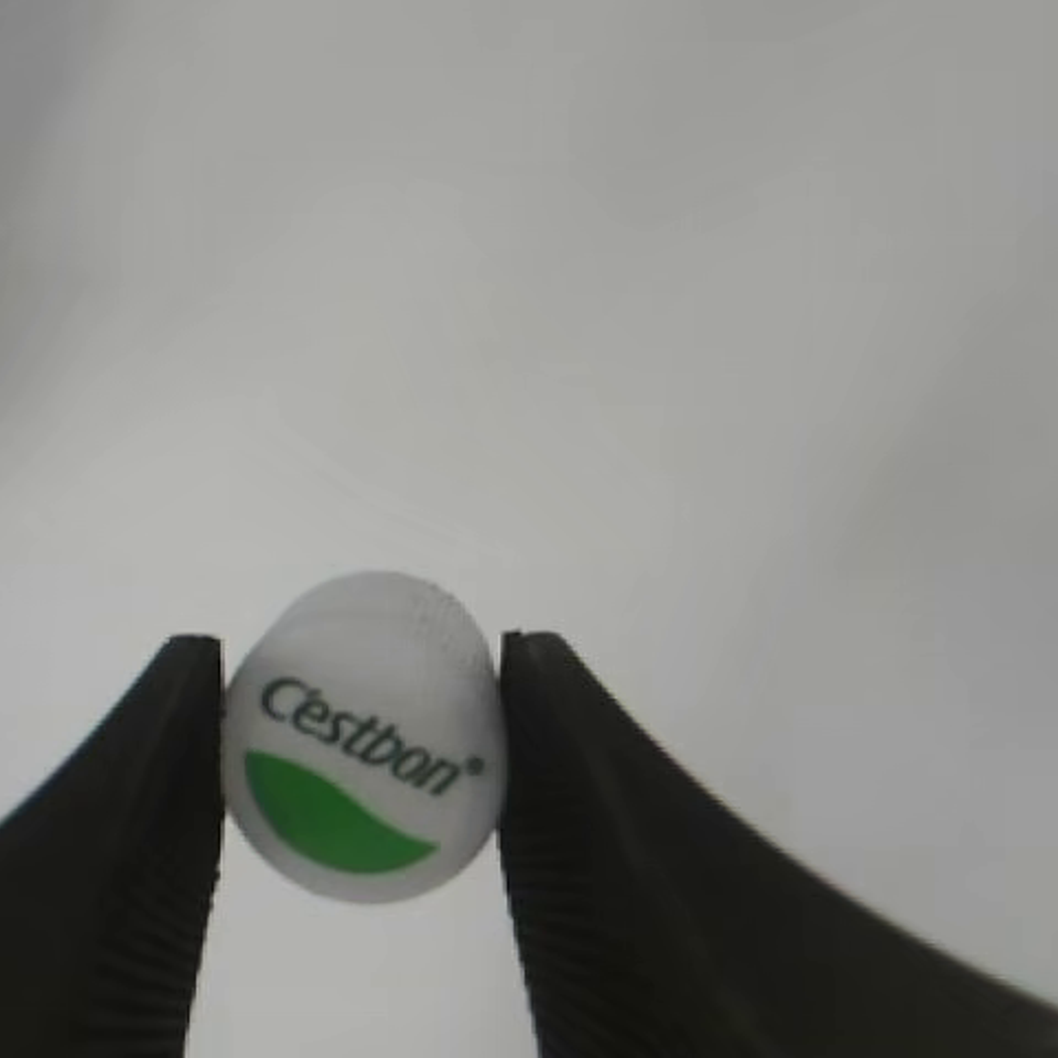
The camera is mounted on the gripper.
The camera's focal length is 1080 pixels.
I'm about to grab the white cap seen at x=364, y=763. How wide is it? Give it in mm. 28mm.
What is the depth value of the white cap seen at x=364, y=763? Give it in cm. 10.5cm.
